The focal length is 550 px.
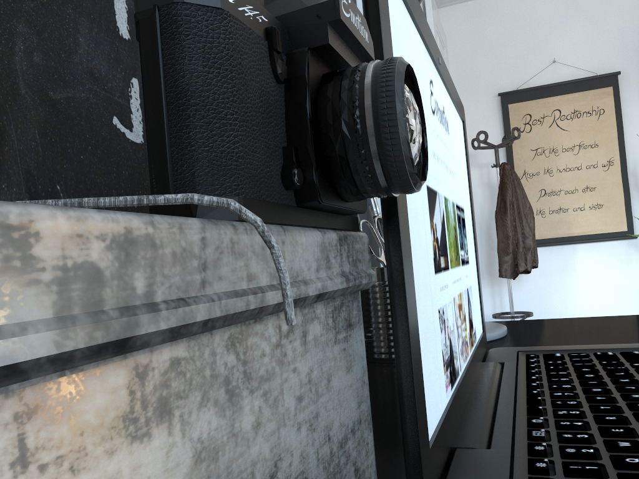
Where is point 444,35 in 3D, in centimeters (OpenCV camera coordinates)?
(82, -140, 360)

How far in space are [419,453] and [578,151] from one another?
4.05 metres

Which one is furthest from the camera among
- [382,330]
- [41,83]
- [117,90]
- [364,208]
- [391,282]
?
[382,330]

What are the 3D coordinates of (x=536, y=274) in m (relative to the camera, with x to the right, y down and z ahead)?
(1.55, 0.18, 3.96)

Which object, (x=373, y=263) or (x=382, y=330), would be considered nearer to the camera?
(x=382, y=330)

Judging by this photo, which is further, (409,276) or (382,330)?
(382,330)

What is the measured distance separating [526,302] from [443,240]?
386 centimetres

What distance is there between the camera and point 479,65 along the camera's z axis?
161 inches

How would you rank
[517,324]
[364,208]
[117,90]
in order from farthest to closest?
1. [517,324]
2. [117,90]
3. [364,208]

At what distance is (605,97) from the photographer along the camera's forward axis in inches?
148

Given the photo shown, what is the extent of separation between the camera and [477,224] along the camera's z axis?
13.4ft

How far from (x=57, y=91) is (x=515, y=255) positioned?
3.36 m

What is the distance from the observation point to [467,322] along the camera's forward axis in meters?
0.50

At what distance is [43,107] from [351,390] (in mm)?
408

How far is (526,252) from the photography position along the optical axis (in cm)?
350

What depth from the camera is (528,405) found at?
420mm

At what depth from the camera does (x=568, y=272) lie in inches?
153

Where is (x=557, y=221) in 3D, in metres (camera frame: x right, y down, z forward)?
(1.67, -0.20, 3.88)

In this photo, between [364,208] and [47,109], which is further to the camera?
[47,109]

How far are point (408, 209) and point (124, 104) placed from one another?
412 millimetres

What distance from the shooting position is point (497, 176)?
361 cm

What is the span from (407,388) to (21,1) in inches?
18.0

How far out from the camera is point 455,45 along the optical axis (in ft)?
13.6
